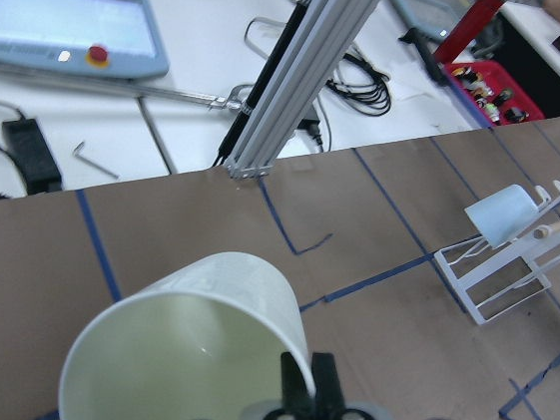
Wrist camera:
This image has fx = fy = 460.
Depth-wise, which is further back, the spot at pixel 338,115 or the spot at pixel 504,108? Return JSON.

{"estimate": "spot at pixel 504,108"}

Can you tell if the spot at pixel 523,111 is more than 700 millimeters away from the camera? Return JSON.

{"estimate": true}

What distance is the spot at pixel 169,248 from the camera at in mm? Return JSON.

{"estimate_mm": 565}

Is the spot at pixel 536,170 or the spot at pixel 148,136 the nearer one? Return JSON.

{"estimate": "spot at pixel 148,136"}

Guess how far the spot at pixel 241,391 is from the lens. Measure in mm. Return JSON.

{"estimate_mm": 195}

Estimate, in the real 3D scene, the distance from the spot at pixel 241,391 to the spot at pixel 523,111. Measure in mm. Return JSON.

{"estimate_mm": 1462}

